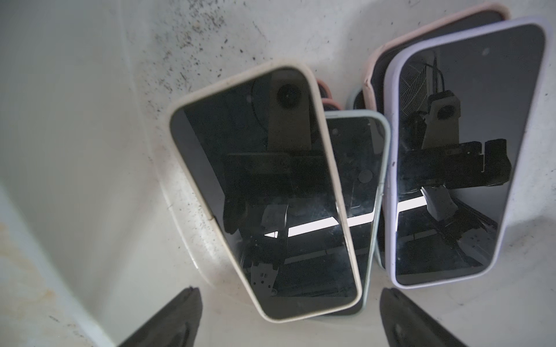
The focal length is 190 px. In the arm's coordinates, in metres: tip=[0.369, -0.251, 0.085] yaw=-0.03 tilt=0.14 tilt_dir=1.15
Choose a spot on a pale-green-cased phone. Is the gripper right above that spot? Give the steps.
Pale-green-cased phone: at (359, 168)
Spot straight below the gripper: (281, 253)
Offset right in the image ≈ 0.043 m
Offset up in the image ≈ 0.050 m
Image right, in the arm's axes = (cos(yaw), sin(yaw)) = (cos(-0.03), sin(-0.03)) = (1.000, -0.030)
Image up, in the arm's axes = (-sin(yaw), cos(yaw)) = (0.030, 1.000)
Move = offset right × image right + offset up × image up = 0.043 × (1.000, -0.030) + 0.050 × (0.030, 1.000) = (0.044, 0.049) m
Goal = tip + move = (0.369, -0.251) + (0.044, 0.049) = (0.413, -0.202) m
Distance to move = √(0.044² + 0.049²) = 0.066 m
Lined up (within 0.02 m)? 0.066 ≥ 0.02, so no
